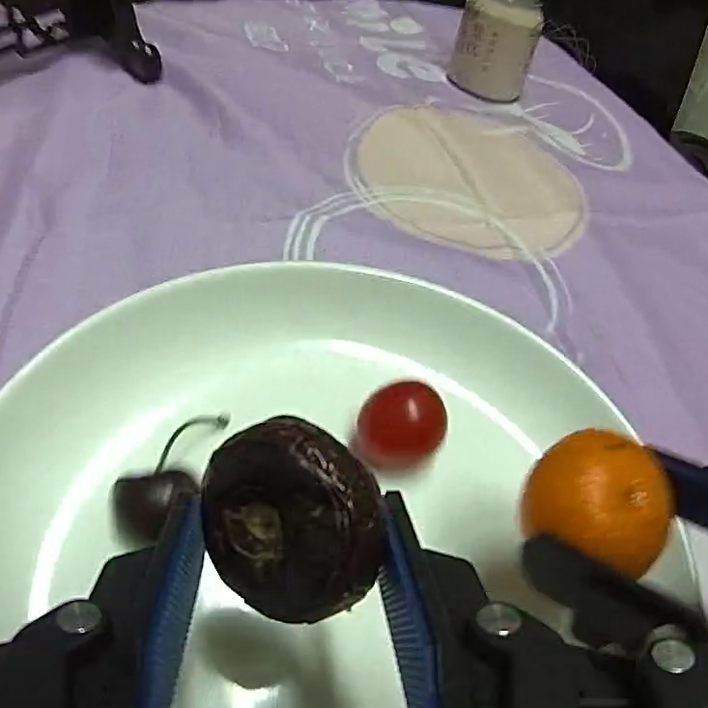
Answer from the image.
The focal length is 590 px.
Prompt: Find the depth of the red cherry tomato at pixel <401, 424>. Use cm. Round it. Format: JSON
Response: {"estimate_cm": 20}

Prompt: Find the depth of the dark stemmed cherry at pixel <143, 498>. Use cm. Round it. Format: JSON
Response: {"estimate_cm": 17}

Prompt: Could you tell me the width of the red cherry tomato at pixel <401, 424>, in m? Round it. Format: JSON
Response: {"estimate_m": 0.03}

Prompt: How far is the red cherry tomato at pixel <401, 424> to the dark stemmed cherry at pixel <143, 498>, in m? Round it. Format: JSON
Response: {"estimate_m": 0.09}

